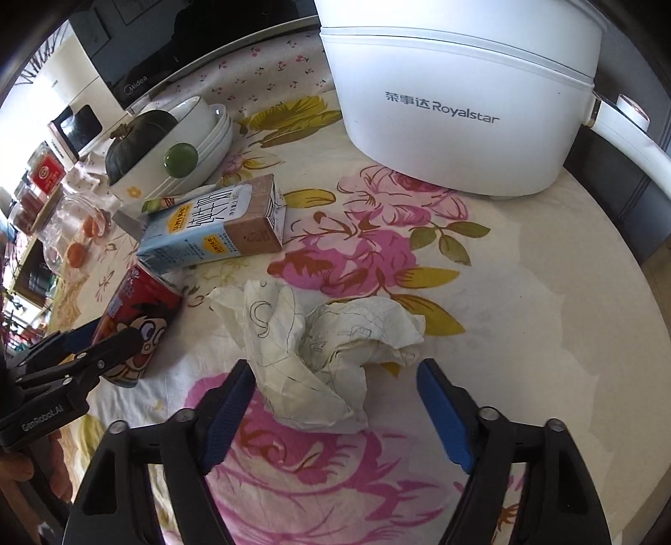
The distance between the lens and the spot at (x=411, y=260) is 15.2 cm.
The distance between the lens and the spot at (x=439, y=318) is 13.4 cm.
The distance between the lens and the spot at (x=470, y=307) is 13.2 cm.
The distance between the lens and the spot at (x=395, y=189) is 17.9 cm.
